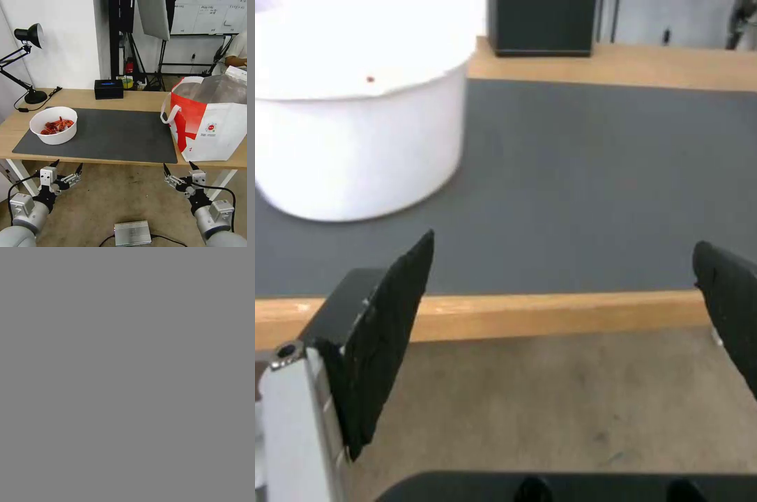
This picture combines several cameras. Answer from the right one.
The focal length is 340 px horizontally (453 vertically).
Q: What is the distance between the camera and the bowl at 342,118?
A: Approximately 0.24 m.
Q: Depth check: which is nearer the camera, the mat at 620,182 or the point at 545,426?
A: The mat at 620,182.
Q: Depth check: which is nearer the camera, the point at 634,75 or the point at 493,188?
A: The point at 493,188.
Q: Determine whether the point at 525,251 or the point at 513,406 is closer to the camera.
A: The point at 525,251.
Q: Estimate the distance from the camera to the point at 435,304.
A: Approximately 0.25 m.
